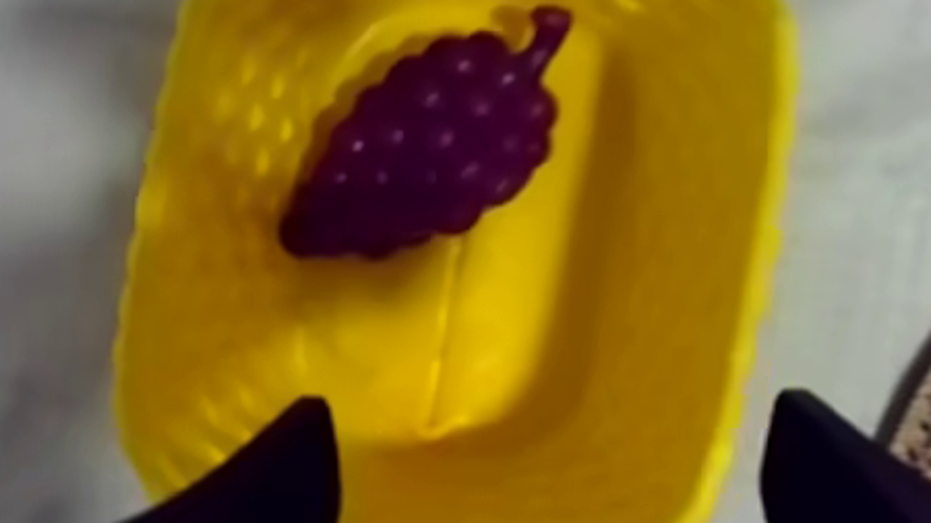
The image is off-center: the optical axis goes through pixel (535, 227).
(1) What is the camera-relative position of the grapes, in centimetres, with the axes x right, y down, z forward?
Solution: (-3.7, -3.0, 27.7)
